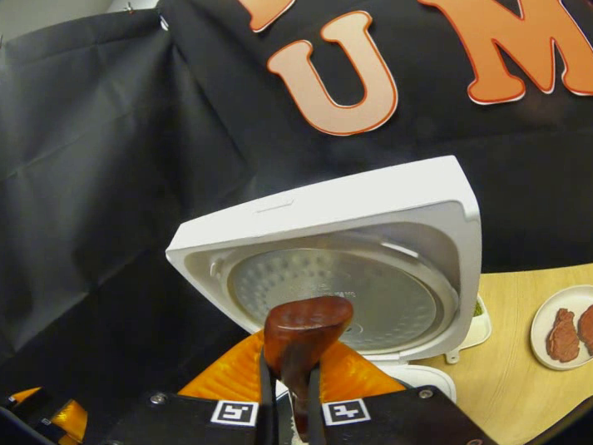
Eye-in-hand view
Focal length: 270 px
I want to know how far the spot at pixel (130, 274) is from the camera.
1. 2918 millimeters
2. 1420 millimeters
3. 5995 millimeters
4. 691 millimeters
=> 4.
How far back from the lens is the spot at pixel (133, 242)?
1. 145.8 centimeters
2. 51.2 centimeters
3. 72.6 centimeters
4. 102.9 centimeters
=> 3.
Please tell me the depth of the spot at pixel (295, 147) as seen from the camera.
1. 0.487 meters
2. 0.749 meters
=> 2.
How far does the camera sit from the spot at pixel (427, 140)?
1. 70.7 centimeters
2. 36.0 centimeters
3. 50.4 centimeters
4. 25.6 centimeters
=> 3.
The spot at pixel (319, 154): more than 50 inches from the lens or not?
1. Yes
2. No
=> 2.
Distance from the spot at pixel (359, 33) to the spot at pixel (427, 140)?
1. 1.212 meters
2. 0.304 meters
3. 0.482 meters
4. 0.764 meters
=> 2.
